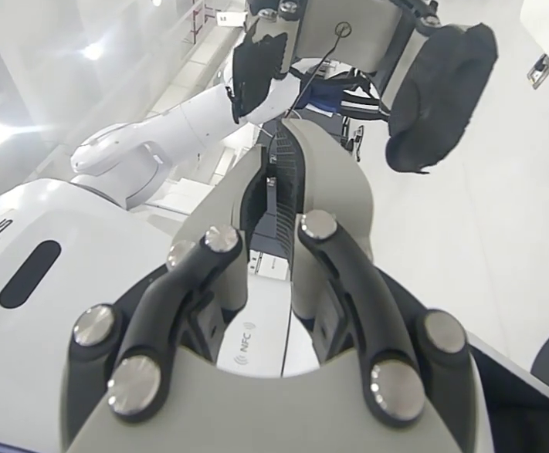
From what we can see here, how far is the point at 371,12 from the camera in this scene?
15.2 centimetres

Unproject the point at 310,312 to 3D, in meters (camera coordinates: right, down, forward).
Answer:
(0.009, 0.021, 0.100)

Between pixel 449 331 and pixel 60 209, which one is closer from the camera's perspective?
pixel 449 331

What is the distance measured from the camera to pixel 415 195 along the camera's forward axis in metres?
2.511

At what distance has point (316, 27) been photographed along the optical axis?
0.160 metres

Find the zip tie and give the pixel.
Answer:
(310, 77)

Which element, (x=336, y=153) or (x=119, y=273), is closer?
(x=336, y=153)

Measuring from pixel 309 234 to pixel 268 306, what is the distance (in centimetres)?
32.3

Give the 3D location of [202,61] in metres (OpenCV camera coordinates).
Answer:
(-1.589, -3.652, 6.942)

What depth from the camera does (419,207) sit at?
7.915ft

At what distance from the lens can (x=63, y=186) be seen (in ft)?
1.437

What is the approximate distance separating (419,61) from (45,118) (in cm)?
593.6

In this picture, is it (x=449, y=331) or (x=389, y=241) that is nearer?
(x=449, y=331)

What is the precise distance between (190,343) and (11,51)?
555.1 centimetres

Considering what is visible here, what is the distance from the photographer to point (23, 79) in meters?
4.192

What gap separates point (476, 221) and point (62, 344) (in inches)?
72.19

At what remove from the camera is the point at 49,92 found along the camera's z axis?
4.606 m

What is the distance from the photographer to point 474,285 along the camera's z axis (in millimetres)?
1707
